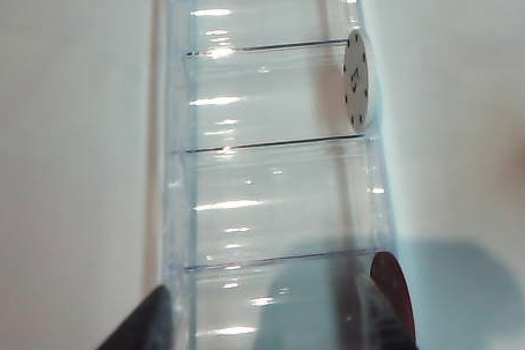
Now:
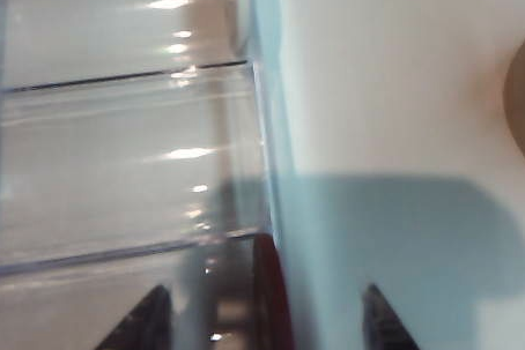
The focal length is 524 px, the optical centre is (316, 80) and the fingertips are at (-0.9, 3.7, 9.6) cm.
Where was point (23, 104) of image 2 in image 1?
[211, 158]
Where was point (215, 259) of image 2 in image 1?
[340, 268]
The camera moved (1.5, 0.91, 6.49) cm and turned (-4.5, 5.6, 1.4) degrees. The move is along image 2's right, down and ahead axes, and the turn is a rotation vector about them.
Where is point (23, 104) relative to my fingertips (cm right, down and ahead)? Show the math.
Same point in image 1: (211, 158)
Lens distortion: small
Corrected for the turn = (211, 158) rotated by (4.5, -5.6, -1.4) degrees = (159, 121)
Disparity in x = 159 - 23 = 136 px
Pixels from centre = 159 - 316 = -157 px
Depth = (focal length · move right - pixels from centre · move ahead) / disparity = (524 · 1.5 - (-157) · 6.49) / 136 = (786 - (-1018.93)) / 136 = 1804.93 / 136 = 13.3 cm
Right of the camera = (x - centre x) · depth / focal length = (23 - 316) · 13.3 / 524 = -7.4 cm
Down from the camera = (y - centre y) · depth / focal length = (104 - 80) · 13.3 / 524 = 0.6 cm
From the fingertips = (right, down, depth) - fingertips = (-7.4, 0.6, 13.3) - (-0.9, 3.7, 9.6) = (-6.5, -3.1, 3.7) cm
Between the fingers? no
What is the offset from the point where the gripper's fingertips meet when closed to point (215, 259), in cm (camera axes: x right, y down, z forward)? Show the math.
Same point in image 1: (340, 268)
Lens distortion: small
Corrected for the turn = (340, 268) rotated by (4.5, -5.6, -1.4) degrees = (293, 223)
Disparity in x = 293 - 215 = 78 px
Pixels from centre = 293 - 316 = -23 px
Depth = (focal length · move right - pixels from centre · move ahead) / disparity = (524 · 1.5 - (-23) · 6.49) / 78 = (786 - (-149.27)) / 78 = 935.27 / 78 = 12.0 cm
Right of the camera = (x - centre x) · depth / focal length = (215 - 316) · 12.0 / 524 = -2.3 cm
Down from the camera = (y - centre y) · depth / focal length = (259 - 80) · 12.0 / 524 = 4.1 cm
From the fingertips = (right, down, depth) - fingertips = (-2.3, 4.1, 12.0) - (-0.9, 3.7, 9.6) = (-1.4, 0.4, 2.4) cm
Between the fingers? no
